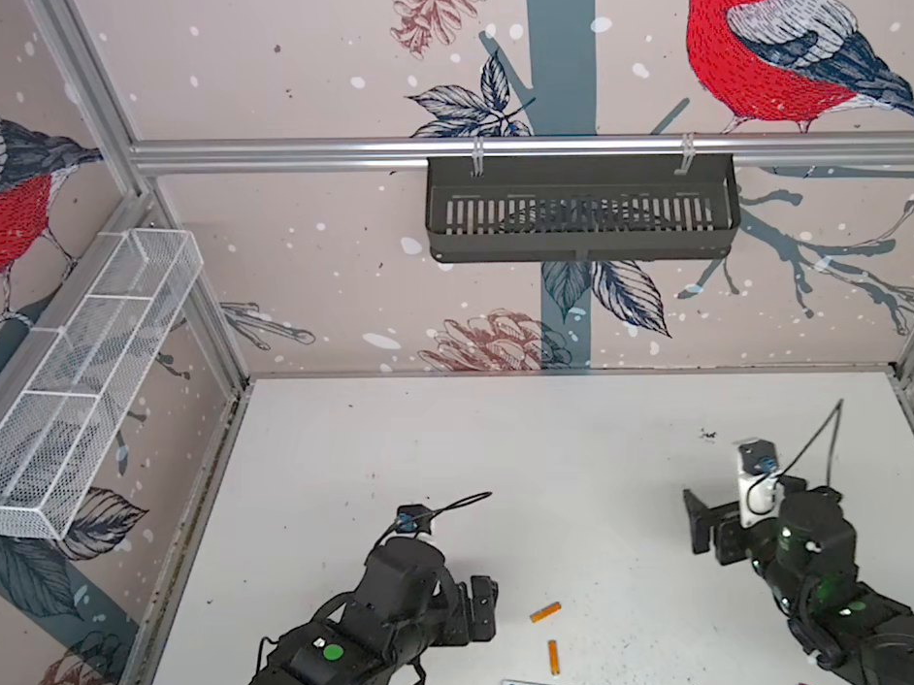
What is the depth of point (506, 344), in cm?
126.6
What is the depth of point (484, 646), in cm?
93.0
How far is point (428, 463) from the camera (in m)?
1.117
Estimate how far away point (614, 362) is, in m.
1.284
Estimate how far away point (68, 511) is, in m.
0.696
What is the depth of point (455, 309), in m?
1.203
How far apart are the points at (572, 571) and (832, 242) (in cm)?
65.7
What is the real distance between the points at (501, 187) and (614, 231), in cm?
20.3
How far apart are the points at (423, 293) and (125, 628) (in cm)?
66.2
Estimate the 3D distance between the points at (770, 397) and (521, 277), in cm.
48.3
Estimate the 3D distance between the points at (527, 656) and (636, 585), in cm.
18.6
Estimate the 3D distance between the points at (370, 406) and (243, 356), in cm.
26.7
